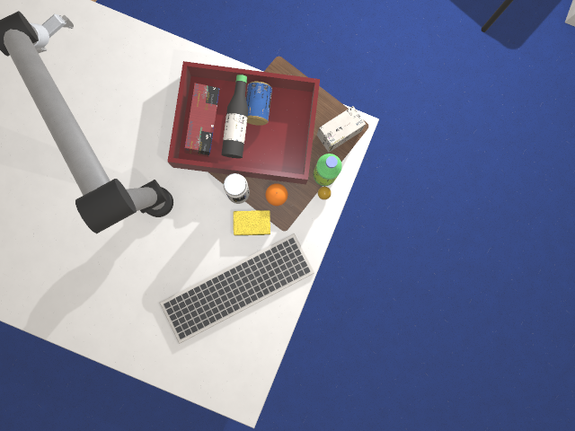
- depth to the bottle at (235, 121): 135 cm.
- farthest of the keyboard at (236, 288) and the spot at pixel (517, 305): The spot at pixel (517, 305).
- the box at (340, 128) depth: 139 cm.
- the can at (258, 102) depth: 139 cm.
